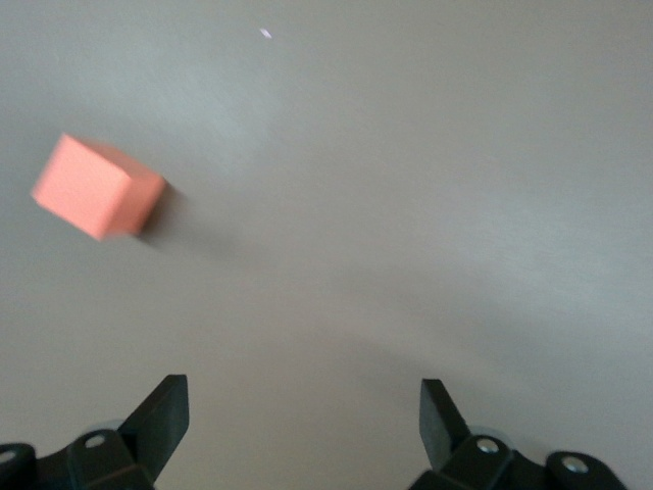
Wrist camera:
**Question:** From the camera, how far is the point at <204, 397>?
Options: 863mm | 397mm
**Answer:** 397mm

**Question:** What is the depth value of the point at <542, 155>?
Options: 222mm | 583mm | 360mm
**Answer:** 360mm

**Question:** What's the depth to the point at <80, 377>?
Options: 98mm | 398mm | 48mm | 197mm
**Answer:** 398mm

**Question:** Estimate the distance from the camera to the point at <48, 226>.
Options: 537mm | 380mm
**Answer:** 380mm

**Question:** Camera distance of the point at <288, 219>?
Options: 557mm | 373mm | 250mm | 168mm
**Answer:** 373mm

